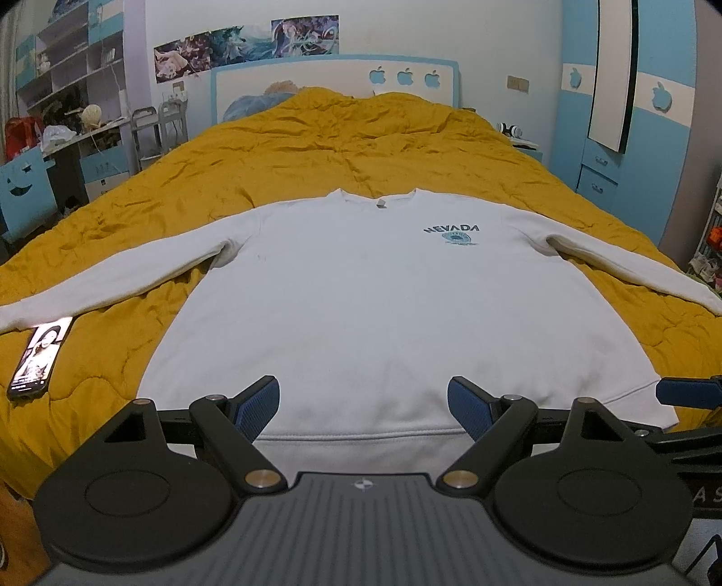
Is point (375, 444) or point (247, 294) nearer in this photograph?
point (375, 444)

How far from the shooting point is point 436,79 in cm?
169.4

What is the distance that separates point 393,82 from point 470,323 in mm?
1946

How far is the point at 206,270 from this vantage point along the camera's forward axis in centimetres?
42.2

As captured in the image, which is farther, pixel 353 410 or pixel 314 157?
pixel 314 157

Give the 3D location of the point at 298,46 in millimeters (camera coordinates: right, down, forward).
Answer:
(-377, -1565, 1595)

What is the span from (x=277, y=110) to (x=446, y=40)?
3.868 ft

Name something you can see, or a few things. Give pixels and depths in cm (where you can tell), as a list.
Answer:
- blue wardrobe [632,135]
- yellow quilt [361,149]
- phone [39,359]
- white long-sleeved sweatshirt [361,307]: 32.8 cm

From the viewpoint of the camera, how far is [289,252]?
45.4 centimetres

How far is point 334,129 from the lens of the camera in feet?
4.529

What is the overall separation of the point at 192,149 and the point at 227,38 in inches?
47.05

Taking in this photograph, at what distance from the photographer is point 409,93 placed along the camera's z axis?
1.742m

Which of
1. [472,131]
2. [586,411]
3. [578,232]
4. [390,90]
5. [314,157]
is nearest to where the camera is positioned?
[586,411]

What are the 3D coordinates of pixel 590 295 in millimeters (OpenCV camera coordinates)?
(289, -8, 352)

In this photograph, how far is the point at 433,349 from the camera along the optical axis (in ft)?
0.904

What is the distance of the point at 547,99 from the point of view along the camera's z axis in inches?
69.16

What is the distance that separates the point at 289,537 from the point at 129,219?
822 millimetres

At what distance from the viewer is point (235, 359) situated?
26.0 centimetres
